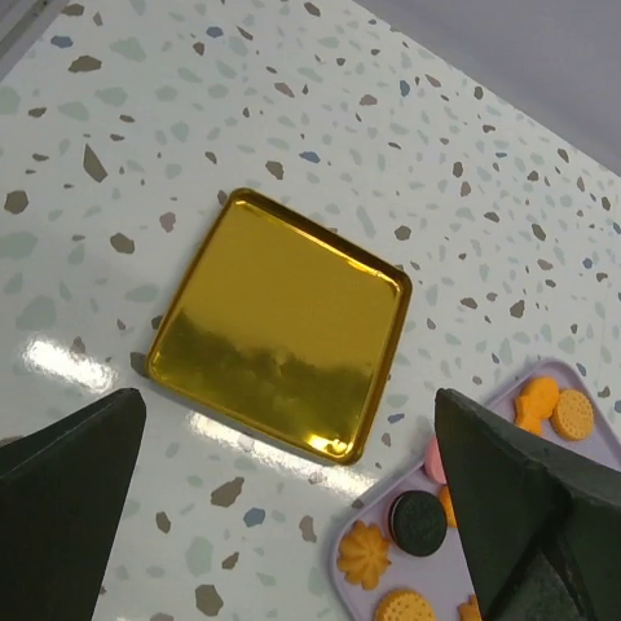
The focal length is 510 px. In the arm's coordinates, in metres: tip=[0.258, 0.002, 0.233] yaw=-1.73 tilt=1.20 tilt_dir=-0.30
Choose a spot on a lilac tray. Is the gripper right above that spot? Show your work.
Lilac tray: pixel (440, 576)
Where the gripper would land: (186, 450)
Offset right in the image ≈ 0.196 m
Offset up in the image ≈ -0.088 m
Image right, in the arm's axes = (cos(yaw), sin(yaw)) = (cos(-1.73), sin(-1.73)) = (-0.159, -0.987)
Image up, in the arm's axes = (-sin(yaw), cos(yaw)) = (0.987, -0.159)
Move = offset right × image right + offset up × image up = 0.196 × (-0.159, -0.987) + (-0.088) × (0.987, -0.159) = (-0.118, -0.179) m
New position = tip + move = (0.258, 0.002) + (-0.118, -0.179) = (0.140, -0.177) m
Distance to move = √((-0.118)² + (-0.179)²) = 0.214 m
Lined up (within 0.02 m)? 0.214 ≥ 0.02, so no
